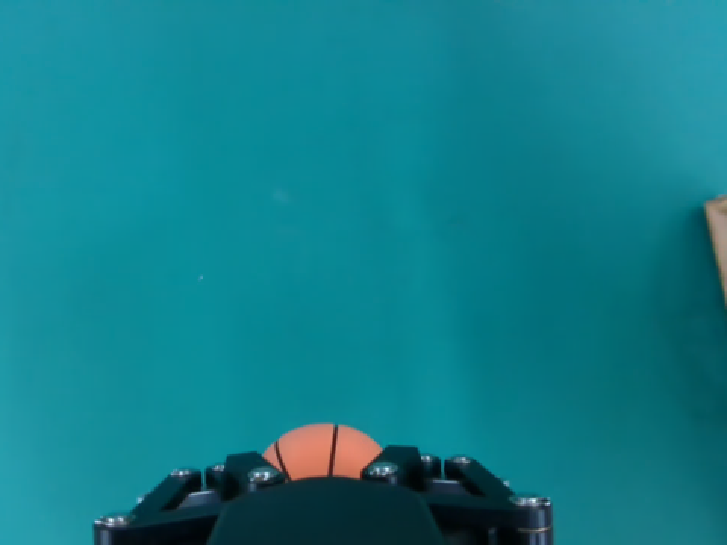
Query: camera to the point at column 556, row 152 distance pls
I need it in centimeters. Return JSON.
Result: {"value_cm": 39.0}
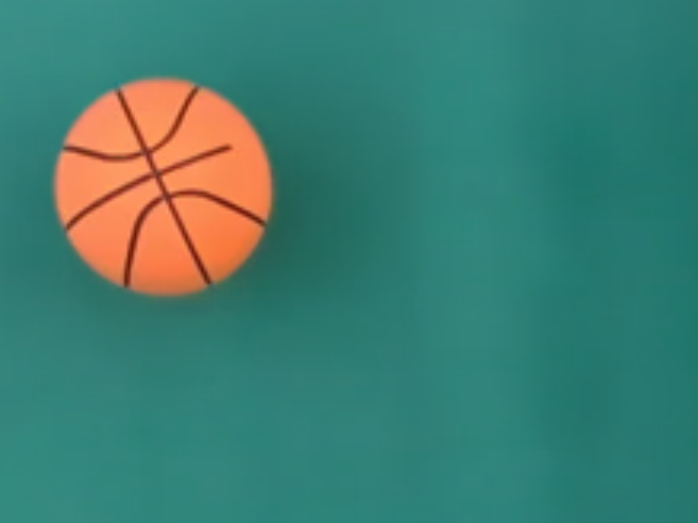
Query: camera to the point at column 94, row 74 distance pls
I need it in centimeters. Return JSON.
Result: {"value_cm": 44.9}
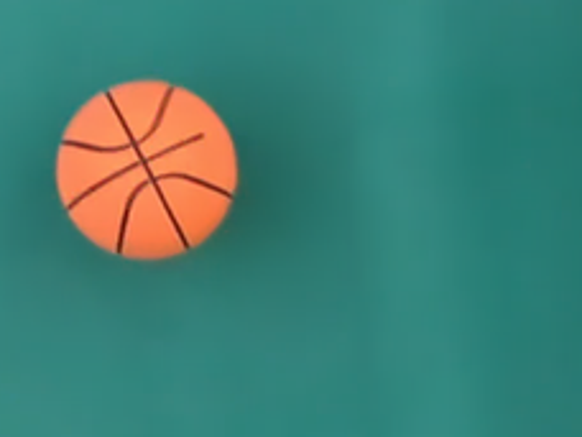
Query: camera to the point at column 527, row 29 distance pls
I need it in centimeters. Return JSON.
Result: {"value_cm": 43.5}
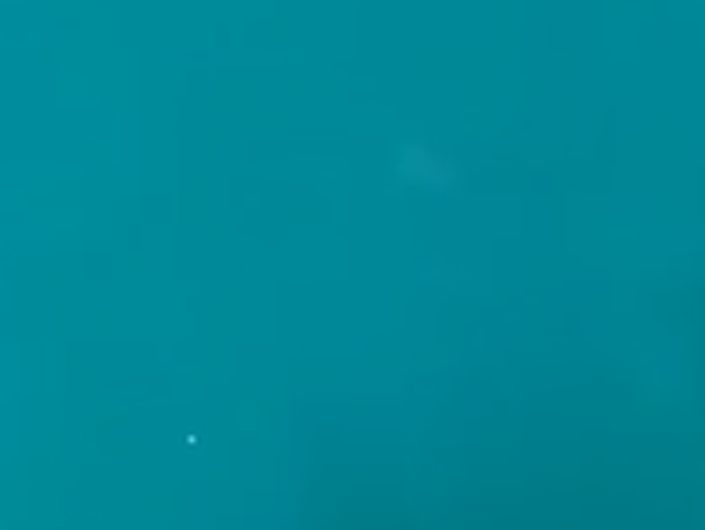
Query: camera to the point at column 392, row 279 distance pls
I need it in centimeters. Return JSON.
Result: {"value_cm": 28.8}
